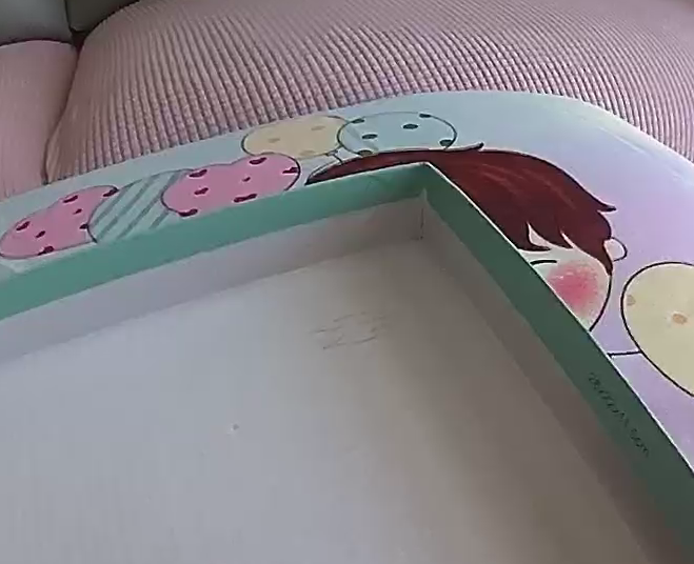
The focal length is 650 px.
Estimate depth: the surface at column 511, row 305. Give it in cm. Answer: I'd say 18.8cm.
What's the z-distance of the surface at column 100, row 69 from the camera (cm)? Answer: Roughly 53.4cm from the viewpoint.
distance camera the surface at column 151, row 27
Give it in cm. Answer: The depth is 58.1cm.
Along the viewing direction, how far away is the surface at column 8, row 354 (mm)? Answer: 202mm.
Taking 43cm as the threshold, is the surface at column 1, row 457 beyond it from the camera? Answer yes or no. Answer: no
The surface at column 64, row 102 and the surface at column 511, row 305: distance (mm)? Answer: About 545mm.
